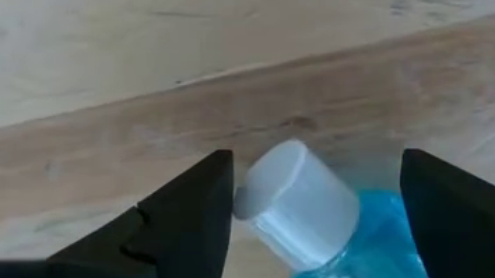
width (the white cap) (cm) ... 2.8
